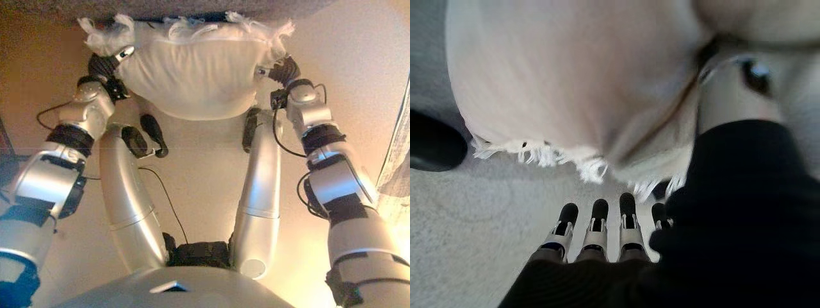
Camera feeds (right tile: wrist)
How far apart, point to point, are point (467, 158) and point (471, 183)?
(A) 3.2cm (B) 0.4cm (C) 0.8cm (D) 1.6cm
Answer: A
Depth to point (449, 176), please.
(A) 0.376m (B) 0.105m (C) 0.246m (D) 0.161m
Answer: C
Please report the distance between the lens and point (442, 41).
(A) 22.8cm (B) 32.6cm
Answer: A
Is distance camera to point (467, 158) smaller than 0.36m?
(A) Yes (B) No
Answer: A
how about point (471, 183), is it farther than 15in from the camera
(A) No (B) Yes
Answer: A
